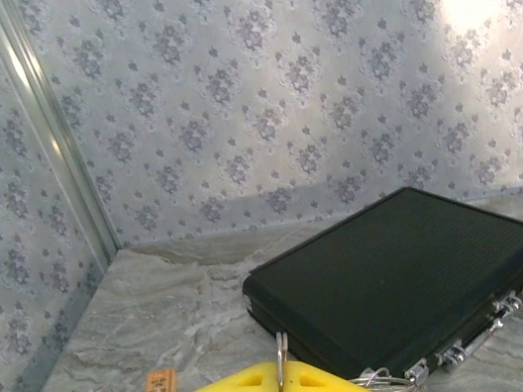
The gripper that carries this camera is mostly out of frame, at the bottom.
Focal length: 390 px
Prompt: which way to nudge the arm for the black case at pixel (396, 277), left or right
Options: left | right
Response: right

Prompt: Range to the black case at pixel (396, 277)?
Options: 40 cm | 24 cm
Response: 40 cm

